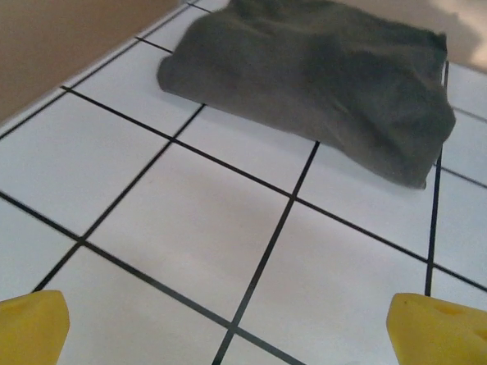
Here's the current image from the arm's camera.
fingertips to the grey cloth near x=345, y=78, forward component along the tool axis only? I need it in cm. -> Around 18.6 cm.
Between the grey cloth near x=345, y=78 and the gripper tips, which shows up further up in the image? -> The grey cloth near x=345, y=78.
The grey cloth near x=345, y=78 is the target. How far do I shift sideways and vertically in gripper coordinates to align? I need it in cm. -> Right 9.0 cm, up 4.0 cm.
